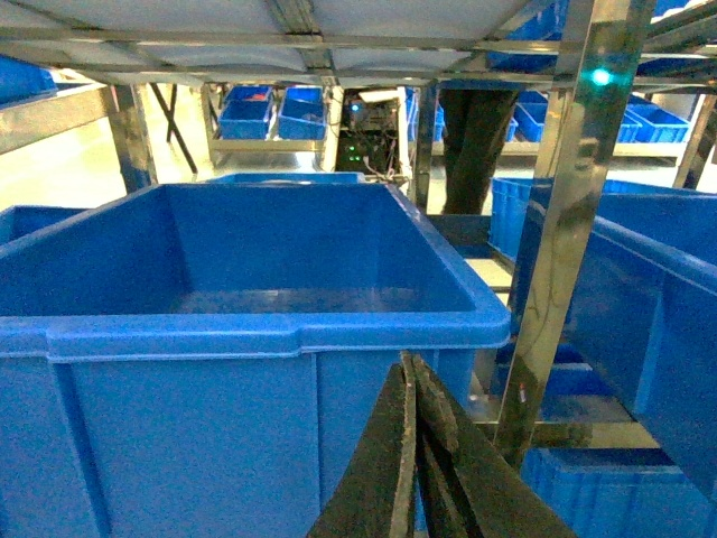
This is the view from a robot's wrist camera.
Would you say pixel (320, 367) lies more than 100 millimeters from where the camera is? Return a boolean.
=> true
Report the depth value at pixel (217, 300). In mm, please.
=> 671
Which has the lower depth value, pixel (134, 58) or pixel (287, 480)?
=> pixel (287, 480)
